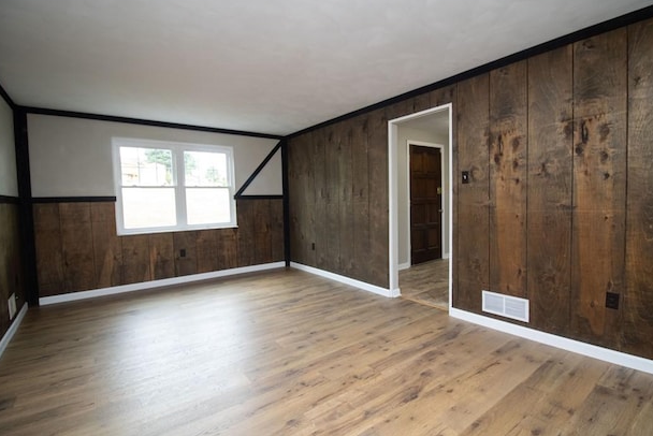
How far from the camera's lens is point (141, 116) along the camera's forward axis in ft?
15.0

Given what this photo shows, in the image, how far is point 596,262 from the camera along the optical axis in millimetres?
2395

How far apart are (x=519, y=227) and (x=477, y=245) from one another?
437mm

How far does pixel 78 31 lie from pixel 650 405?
442cm

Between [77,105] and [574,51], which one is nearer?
[574,51]

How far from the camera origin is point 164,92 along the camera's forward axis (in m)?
3.58

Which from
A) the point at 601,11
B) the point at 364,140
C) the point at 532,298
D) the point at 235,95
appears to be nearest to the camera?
the point at 601,11

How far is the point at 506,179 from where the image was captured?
9.46ft

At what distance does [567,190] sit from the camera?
2.51 m

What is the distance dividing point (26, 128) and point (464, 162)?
17.2 ft

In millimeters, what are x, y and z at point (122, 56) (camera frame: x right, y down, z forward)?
(-1677, -1334, 2679)

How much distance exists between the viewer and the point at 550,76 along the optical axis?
2.56 metres

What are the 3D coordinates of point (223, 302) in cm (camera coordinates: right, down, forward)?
(-129, 106, 405)

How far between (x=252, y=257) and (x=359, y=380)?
3.94 metres

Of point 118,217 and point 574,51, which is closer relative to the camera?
point 574,51

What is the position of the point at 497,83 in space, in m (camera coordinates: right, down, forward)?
(1.57, -1.23, 2.90)

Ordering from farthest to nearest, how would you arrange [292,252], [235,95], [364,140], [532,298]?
[292,252] → [364,140] → [235,95] → [532,298]

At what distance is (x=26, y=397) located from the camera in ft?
7.06

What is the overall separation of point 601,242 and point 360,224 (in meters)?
2.73

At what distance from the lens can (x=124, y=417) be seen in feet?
6.35

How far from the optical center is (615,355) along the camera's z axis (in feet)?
7.63

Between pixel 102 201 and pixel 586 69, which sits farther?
pixel 102 201

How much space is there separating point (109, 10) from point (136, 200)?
10.8ft
